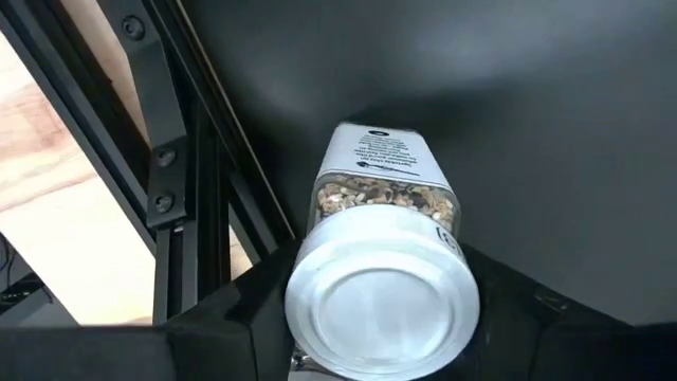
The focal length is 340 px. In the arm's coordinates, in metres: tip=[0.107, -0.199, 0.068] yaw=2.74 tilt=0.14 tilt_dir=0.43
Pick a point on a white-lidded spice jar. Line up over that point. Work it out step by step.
White-lidded spice jar: at (383, 264)
Where the gripper would land: (373, 254)
Gap right in the image ≈ 0.003 m
Gap up in the image ≈ 0.019 m (measured parallel to the ground, though from here the point appears below the landing spot)
Image right, in the arm's axes = (cos(yaw), sin(yaw)) = (cos(2.74), sin(2.74)) = (-0.920, 0.391)
Image up, in the arm's axes = (-sin(yaw), cos(yaw)) = (-0.391, -0.920)
Move = gap right × image right + gap up × image up = 0.003 × (-0.920, 0.391) + 0.019 × (-0.391, -0.920) = (-0.010, -0.016) m
Target = tip + move = (0.107, -0.199) + (-0.010, -0.016) = (0.097, -0.215) m
Length of the move = √((-0.010)² + (-0.016)²) = 0.019 m
Already lined up (within 0.02 m)? 0.019 < 0.02, so yes
